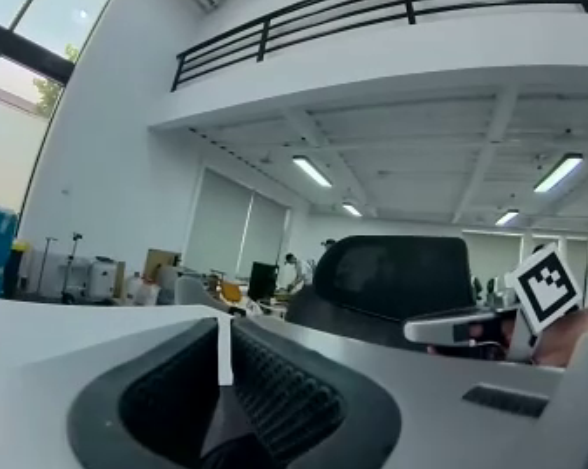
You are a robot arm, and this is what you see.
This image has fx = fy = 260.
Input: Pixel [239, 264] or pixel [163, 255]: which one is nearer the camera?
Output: Pixel [163, 255]
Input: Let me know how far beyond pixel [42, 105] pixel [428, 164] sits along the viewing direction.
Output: 171 centimetres
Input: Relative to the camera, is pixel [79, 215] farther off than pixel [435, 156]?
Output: No
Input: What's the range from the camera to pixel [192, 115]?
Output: 245 centimetres
